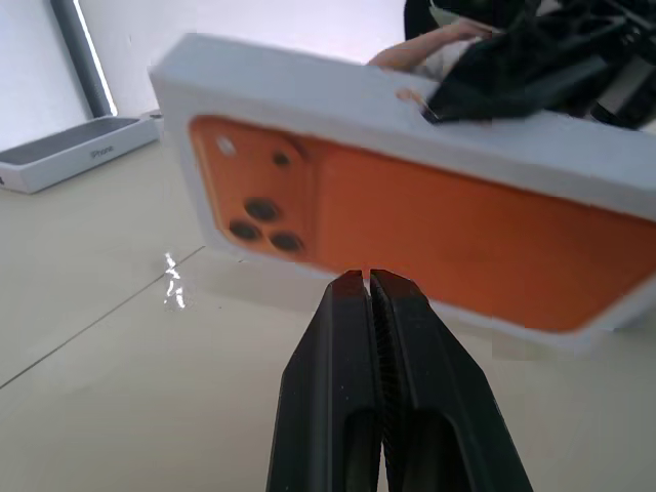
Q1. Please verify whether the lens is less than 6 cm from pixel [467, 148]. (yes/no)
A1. no

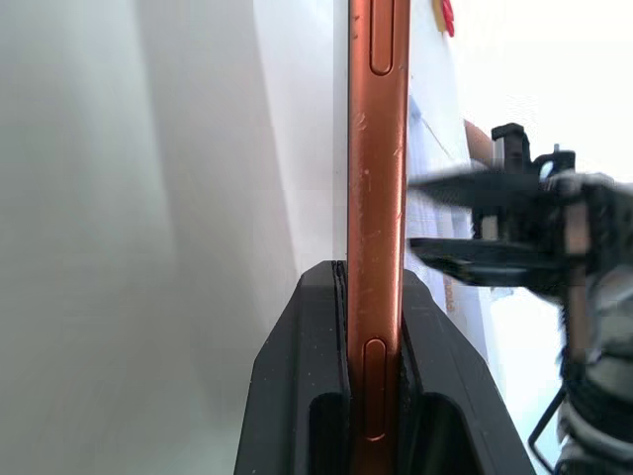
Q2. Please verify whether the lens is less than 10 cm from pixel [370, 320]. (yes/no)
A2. yes

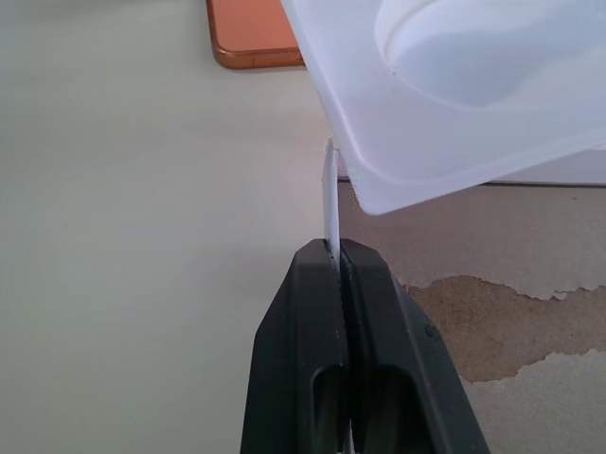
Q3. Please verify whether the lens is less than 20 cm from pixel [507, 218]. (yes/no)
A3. yes

